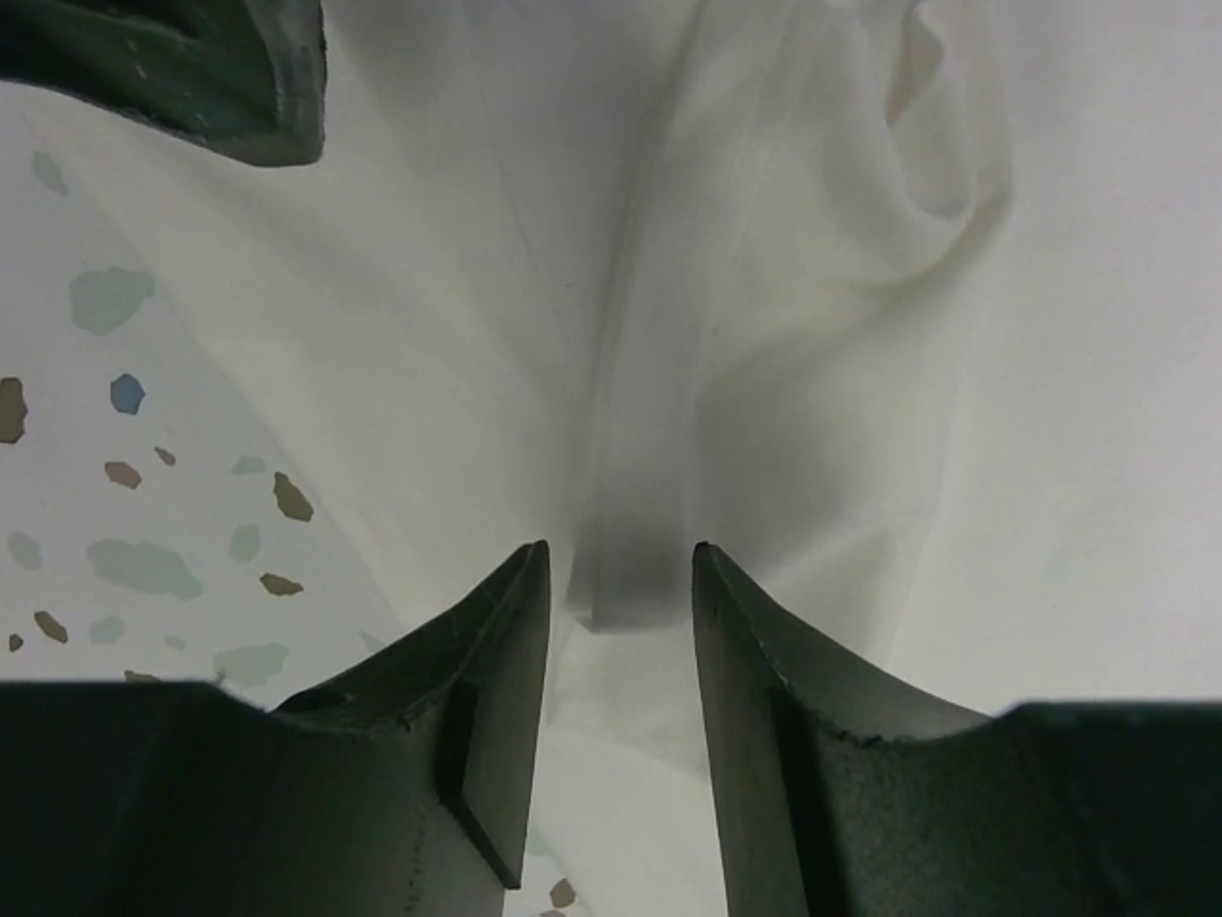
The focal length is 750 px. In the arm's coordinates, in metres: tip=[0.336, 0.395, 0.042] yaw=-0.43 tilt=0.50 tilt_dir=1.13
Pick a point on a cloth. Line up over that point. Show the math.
Cloth: pixel (825, 287)
Where the gripper would land: (619, 524)
Gap right in the picture ≈ 0.040 m
Gap up in the picture ≈ 0.051 m
Picture right, in the arm's axes = (cos(yaw), sin(yaw)) = (cos(-0.43), sin(-0.43)) = (0.909, -0.417)
Picture up, in the arm's axes = (-sin(yaw), cos(yaw)) = (0.417, 0.909)
Move = gap right · picture right + gap up · picture up = 0.040 · (0.909, -0.417) + 0.051 · (0.417, 0.909) = (0.058, 0.030) m
New position = tip + move = (0.336, 0.395) + (0.058, 0.030) = (0.394, 0.425) m
Length of the move = √(0.058² + 0.030²) = 0.065 m
Already lined up (within 0.02 m)? 0.065 ≥ 0.02, so no
